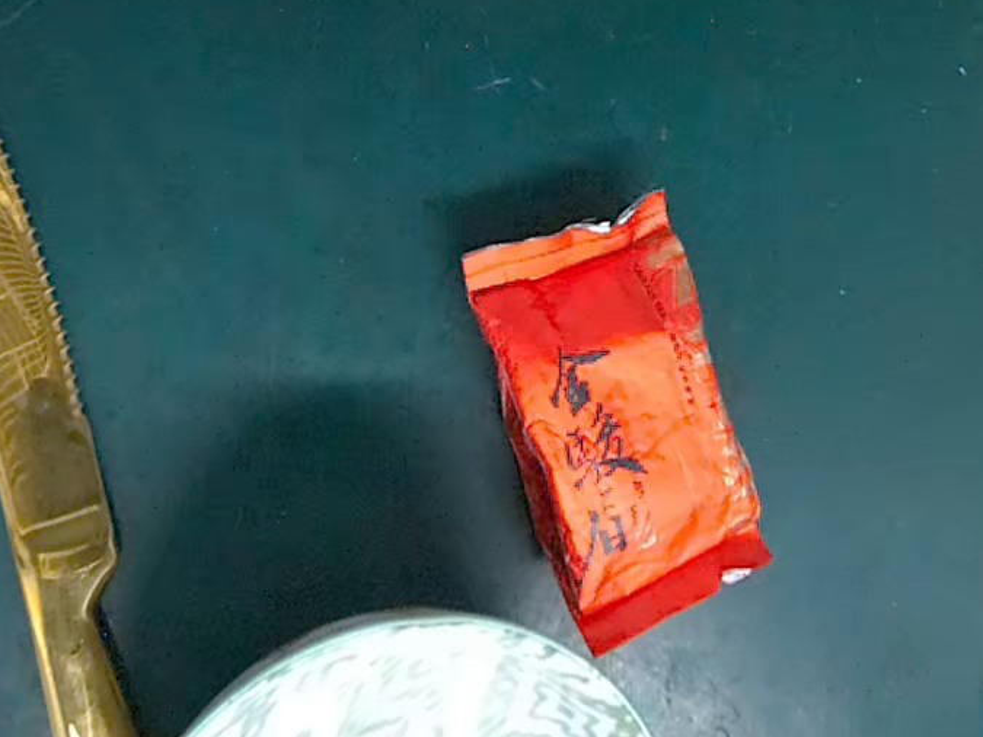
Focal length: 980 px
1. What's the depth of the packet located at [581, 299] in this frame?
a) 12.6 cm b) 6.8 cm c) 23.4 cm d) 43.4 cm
c) 23.4 cm
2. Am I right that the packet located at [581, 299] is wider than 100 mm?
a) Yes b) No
b) No
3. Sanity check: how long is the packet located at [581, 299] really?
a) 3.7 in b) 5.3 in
a) 3.7 in
